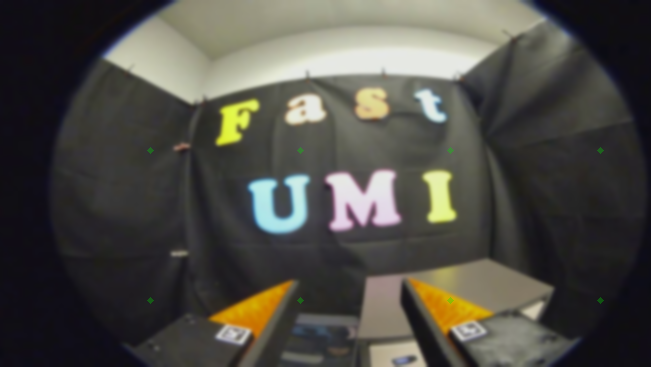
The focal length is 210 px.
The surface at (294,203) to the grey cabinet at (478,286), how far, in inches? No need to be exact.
roughly 34 inches

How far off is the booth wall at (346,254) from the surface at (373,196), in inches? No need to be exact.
Somewhere around 14 inches.

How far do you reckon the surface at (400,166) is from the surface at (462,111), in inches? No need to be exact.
Best guess: 24 inches.

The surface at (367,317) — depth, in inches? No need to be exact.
I'd estimate 12 inches.

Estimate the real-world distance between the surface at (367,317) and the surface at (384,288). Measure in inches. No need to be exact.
About 6 inches apart.

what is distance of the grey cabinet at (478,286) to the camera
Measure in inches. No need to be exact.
Approximately 12 inches.

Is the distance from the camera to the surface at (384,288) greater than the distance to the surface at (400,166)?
No

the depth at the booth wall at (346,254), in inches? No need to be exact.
That's 36 inches.

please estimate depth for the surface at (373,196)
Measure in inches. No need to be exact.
The surface at (373,196) sits about 39 inches away.

